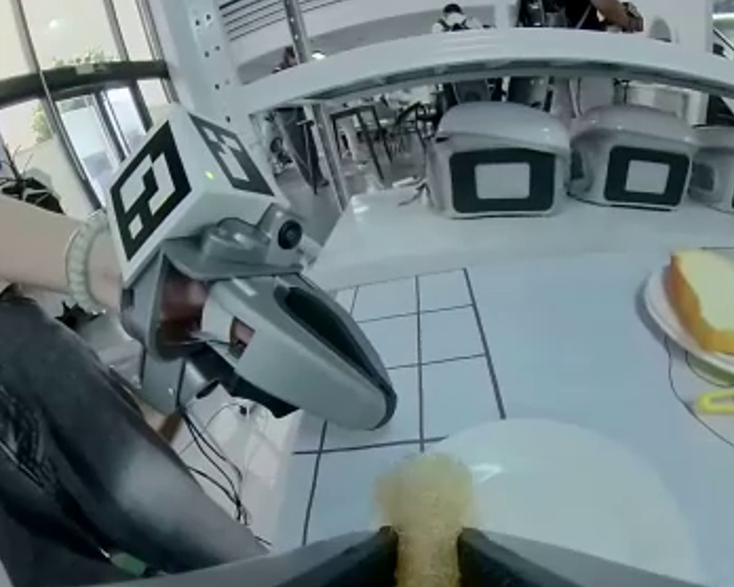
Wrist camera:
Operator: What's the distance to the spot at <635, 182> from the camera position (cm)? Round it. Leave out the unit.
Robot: 64
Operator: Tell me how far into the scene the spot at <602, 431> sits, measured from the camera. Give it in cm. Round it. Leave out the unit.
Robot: 14
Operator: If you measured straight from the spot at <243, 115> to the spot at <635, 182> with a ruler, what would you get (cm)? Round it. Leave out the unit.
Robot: 87
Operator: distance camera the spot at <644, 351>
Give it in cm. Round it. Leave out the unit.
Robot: 18
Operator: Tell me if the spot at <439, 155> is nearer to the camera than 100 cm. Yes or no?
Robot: Yes.
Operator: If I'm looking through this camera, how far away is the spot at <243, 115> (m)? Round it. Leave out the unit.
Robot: 0.54
